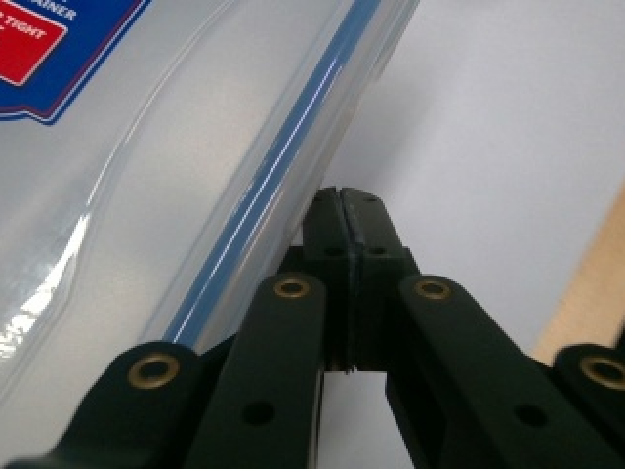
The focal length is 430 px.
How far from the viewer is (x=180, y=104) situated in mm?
150

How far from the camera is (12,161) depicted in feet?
0.448

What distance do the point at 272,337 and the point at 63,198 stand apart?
104mm

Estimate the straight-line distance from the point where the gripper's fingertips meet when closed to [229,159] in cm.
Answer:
5.3

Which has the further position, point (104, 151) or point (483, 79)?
point (483, 79)

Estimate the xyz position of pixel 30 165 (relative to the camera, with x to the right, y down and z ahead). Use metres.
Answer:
(-0.092, -0.023, 0.137)

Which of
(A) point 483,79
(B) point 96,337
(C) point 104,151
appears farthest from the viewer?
(A) point 483,79

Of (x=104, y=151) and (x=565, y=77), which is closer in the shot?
(x=104, y=151)

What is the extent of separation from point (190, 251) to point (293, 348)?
2.96 inches

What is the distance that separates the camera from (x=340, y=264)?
0.281 ft

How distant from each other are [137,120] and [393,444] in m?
0.133

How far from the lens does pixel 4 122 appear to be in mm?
141

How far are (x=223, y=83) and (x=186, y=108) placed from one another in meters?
0.017

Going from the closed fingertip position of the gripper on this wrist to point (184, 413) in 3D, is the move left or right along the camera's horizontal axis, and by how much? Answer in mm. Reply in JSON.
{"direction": "left", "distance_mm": 21}

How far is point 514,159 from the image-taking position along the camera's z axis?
0.161 metres

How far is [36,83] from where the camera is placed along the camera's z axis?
0.482 feet

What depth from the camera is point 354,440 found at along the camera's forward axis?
0.396 feet

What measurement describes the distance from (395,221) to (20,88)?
13.8cm

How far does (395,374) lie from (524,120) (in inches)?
5.15

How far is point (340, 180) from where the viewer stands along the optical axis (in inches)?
5.84

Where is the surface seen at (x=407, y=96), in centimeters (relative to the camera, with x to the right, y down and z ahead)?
(3.7, -5.3, 16.4)

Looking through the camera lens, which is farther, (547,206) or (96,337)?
(547,206)

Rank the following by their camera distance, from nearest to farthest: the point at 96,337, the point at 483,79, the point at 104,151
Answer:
the point at 96,337, the point at 104,151, the point at 483,79

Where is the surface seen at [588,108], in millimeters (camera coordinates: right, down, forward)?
(113, -52, 173)

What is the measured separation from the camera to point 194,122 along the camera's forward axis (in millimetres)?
149

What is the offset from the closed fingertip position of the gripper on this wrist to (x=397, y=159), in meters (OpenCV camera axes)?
(0.027, -0.023, 0.046)

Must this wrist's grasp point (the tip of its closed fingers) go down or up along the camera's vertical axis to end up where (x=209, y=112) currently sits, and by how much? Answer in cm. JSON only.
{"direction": "up", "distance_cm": 3.9}
